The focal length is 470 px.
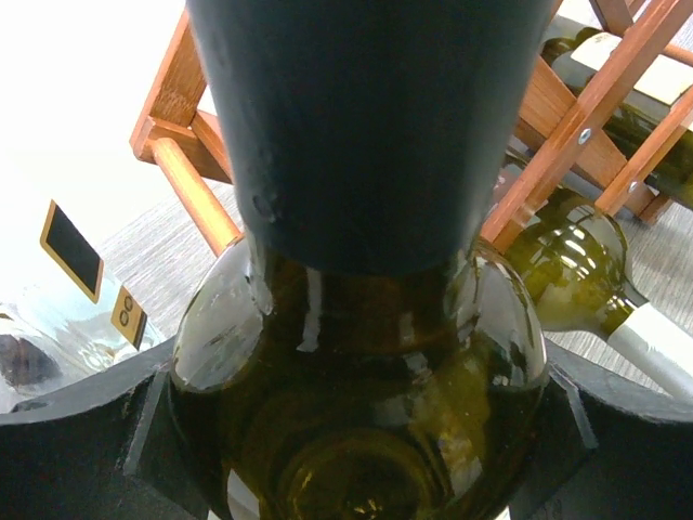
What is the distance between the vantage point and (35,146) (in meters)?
0.373

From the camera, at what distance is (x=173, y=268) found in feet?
1.280

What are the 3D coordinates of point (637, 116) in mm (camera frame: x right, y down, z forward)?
(191, -94, 297)

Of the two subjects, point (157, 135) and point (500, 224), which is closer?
point (157, 135)

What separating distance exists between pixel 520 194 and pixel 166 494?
0.586ft

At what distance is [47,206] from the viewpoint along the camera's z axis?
0.741 ft

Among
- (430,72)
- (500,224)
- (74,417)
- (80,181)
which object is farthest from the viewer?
(80,181)

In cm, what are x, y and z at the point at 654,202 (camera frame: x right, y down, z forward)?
(23.6, -4.4, 34.5)

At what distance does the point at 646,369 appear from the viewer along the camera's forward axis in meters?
0.215

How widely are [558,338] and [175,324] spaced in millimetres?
276

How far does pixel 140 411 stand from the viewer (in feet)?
0.274

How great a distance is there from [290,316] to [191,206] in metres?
0.129

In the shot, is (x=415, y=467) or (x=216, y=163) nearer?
(x=415, y=467)

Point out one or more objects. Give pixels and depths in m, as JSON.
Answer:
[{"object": "wine bottle", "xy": [361, 358], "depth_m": 0.076}]

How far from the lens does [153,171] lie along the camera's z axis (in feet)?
1.507

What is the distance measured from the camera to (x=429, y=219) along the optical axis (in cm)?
6.0

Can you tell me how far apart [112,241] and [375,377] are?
40.1 centimetres

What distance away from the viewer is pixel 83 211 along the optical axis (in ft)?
1.399
